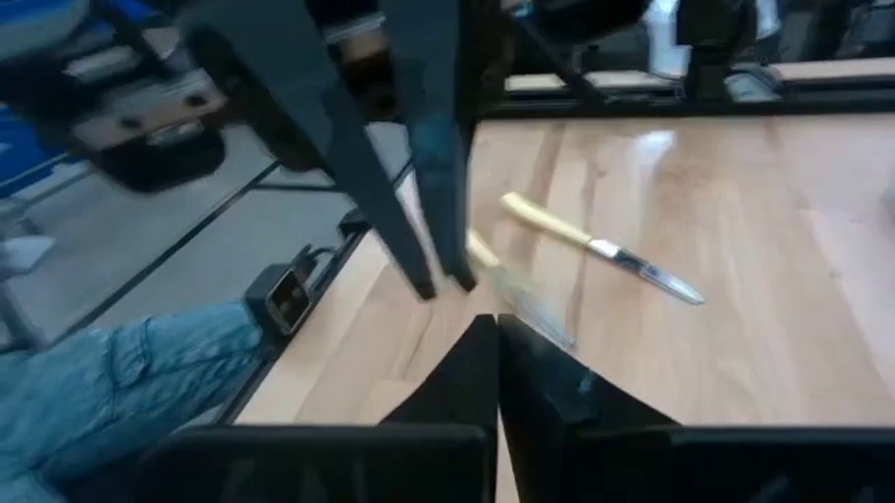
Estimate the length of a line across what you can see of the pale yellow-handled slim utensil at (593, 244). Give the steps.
Actual size ≈ 21.9 cm
Opposite edges: (503, 198), (703, 301)
Apparent size = sqrt((703 - 503)^2 + (301 - 198)^2) = 225 px
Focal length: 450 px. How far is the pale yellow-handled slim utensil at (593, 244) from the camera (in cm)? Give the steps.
Distance = focal length * actual size / apparent size = 450 * 21.9 / 225 = 43.8 cm
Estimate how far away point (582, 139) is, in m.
0.581
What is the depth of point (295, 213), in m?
2.184
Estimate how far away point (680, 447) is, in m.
0.035
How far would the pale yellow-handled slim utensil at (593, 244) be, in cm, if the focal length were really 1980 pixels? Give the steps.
Distance = focal length * actual size / apparent size = 1980 * 21.9 / 225 = 192.7 cm
